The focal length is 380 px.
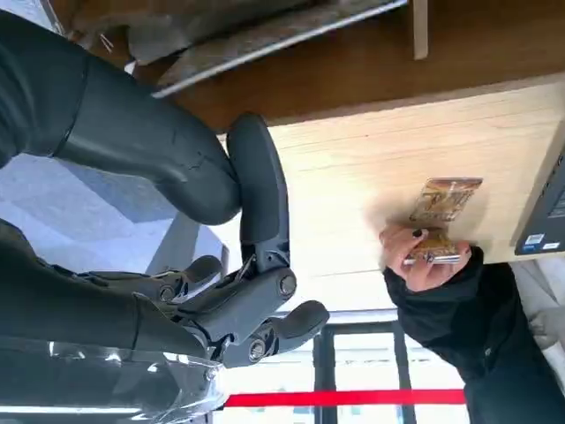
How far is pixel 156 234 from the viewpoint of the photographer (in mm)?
2134

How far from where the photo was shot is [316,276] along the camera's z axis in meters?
0.62

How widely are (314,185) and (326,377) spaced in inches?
133.39

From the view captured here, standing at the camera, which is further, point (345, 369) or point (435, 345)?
point (345, 369)

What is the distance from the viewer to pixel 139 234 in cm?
214.0

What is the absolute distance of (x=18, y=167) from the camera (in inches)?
62.54

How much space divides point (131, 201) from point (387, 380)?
2.70 m

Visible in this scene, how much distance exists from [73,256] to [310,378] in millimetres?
2364

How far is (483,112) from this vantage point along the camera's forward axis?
0.31 m

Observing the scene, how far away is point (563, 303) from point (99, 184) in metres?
1.68

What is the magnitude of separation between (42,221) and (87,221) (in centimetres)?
26.4

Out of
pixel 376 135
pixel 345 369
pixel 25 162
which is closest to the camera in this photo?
pixel 376 135

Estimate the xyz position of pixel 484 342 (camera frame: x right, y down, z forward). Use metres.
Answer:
(0.308, 0.200, 0.599)

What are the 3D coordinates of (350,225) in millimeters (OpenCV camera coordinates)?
(82, 17, 474)

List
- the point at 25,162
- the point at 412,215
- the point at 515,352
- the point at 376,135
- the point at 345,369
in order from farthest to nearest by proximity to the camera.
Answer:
the point at 345,369, the point at 25,162, the point at 515,352, the point at 412,215, the point at 376,135

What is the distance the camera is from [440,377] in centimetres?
353.5

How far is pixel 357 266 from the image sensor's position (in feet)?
1.91

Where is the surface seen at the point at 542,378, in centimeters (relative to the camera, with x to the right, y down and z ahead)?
(39.9, 25.7, 60.6)

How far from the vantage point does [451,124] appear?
0.32m

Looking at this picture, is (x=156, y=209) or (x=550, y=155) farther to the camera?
(x=156, y=209)

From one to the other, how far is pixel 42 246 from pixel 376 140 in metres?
2.56

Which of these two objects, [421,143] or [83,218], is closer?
[421,143]

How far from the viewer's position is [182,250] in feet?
4.33
